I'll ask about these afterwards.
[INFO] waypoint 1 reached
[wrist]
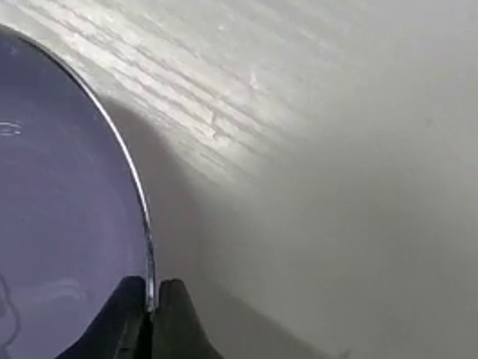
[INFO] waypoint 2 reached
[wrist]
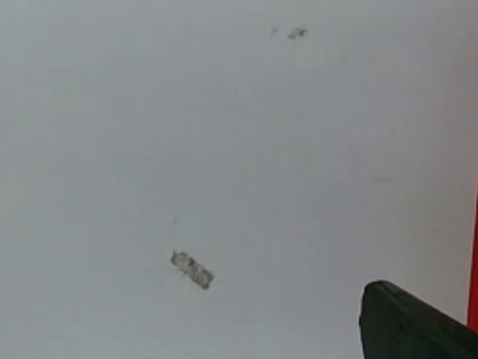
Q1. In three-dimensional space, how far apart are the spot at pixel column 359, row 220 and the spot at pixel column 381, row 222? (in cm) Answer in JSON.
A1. {"answer_cm": 1.1}

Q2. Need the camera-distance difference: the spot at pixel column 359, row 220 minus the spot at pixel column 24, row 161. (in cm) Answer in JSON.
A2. {"answer_cm": -8.5}

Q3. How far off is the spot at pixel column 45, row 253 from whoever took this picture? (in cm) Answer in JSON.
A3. {"answer_cm": 43.0}

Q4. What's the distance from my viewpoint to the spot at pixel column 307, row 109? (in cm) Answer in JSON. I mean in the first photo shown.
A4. {"answer_cm": 16.8}

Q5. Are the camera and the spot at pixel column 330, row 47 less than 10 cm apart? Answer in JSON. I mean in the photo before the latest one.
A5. {"answer": false}

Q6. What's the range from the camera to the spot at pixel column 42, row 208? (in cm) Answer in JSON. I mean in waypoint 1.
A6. {"answer_cm": 16.6}

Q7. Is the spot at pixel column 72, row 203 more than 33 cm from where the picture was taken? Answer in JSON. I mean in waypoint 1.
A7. {"answer": false}

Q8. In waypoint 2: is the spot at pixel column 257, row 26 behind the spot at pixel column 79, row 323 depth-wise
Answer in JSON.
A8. {"answer": true}

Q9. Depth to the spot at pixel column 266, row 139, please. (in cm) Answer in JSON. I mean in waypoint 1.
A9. {"answer_cm": 16.8}

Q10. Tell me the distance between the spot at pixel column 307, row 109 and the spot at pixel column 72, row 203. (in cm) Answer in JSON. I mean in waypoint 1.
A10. {"answer_cm": 5.9}

